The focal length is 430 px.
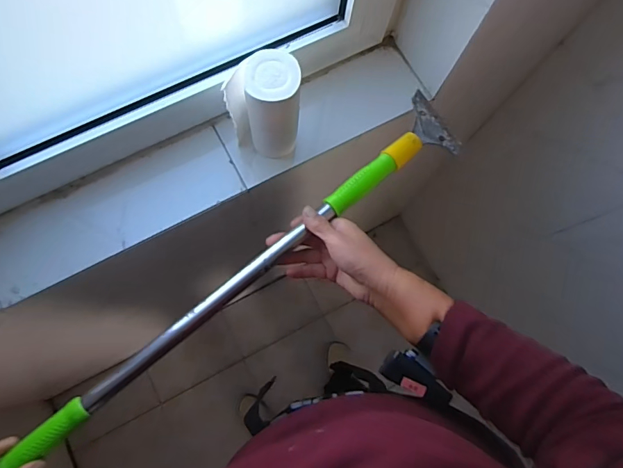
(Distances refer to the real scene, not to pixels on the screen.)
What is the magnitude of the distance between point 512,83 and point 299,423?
0.668m

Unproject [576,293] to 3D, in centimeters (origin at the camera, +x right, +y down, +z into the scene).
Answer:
(54.2, 12.0, 91.6)

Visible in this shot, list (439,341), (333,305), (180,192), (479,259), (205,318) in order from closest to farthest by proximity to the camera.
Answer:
(439,341) < (205,318) < (180,192) < (479,259) < (333,305)

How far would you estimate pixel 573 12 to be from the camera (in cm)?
60.7

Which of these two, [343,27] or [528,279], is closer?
[343,27]

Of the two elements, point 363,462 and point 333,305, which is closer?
point 363,462

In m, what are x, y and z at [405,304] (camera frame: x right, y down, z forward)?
(0.095, 0.071, 0.443)

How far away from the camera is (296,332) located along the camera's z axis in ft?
4.527

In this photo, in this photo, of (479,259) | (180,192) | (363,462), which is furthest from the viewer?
(479,259)

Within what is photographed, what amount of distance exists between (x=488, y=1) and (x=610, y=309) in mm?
687

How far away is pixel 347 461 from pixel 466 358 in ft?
0.583

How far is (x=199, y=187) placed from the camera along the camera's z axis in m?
0.572

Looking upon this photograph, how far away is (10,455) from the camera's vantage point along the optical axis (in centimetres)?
41.0

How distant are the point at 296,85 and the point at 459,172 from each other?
851mm

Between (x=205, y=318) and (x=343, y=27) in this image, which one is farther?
(x=343, y=27)

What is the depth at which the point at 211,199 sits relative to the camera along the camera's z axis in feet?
1.874

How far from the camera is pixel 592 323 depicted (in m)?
0.899

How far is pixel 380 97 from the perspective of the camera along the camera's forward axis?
2.593ft

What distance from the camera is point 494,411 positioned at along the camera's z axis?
0.400m

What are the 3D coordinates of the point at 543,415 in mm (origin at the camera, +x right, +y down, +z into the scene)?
(193, 151, 374)

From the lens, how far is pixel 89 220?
1.776 ft

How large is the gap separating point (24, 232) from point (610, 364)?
1.058 meters

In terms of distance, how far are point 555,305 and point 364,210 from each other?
1.710ft
